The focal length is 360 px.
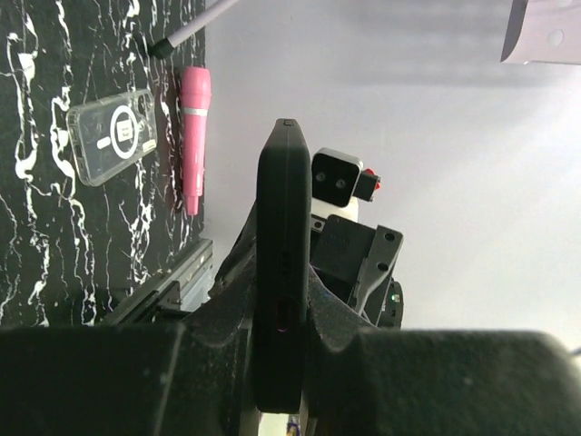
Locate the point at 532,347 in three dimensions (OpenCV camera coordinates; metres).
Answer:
(0.023, 0.012, 0.033)

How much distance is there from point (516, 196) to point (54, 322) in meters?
0.74

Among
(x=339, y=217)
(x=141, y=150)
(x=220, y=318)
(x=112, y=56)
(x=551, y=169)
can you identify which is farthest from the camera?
(x=551, y=169)

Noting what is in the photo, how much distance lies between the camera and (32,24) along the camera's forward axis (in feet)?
0.87

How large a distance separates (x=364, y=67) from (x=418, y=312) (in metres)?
0.51

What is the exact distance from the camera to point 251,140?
697 mm

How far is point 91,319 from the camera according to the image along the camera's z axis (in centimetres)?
37.1

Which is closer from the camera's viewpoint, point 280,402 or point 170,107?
point 280,402

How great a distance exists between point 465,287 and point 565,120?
352 mm

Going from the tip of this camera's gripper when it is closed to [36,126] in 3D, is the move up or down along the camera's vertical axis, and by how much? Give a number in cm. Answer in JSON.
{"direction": "up", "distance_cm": 9.2}

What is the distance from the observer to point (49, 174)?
29.5 cm

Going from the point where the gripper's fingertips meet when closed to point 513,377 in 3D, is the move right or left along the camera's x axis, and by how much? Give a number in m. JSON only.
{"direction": "right", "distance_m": 0.022}

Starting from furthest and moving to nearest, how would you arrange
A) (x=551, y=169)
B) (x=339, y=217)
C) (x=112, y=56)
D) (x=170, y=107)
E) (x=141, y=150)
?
(x=551, y=169), (x=170, y=107), (x=141, y=150), (x=112, y=56), (x=339, y=217)

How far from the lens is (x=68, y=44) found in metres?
0.30

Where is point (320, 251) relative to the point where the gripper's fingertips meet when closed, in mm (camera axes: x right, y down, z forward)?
(30, 5, 122)

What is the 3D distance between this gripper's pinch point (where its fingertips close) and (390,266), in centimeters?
12.6

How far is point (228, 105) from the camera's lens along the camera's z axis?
0.68m

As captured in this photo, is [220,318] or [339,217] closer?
[220,318]

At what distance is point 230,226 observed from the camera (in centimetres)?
75.9

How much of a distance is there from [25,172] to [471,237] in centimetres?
70.9

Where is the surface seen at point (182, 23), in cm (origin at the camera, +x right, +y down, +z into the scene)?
(-15.4, -29.9, 53.3)

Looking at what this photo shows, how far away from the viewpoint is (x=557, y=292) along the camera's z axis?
27.59 inches

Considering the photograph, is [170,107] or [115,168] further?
[170,107]

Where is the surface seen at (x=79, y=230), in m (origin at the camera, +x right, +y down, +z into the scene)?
(-0.198, 0.009, 0.341)

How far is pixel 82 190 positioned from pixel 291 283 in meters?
0.33

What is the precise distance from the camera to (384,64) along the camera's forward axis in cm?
63.7

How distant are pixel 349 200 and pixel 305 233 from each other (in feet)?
0.76
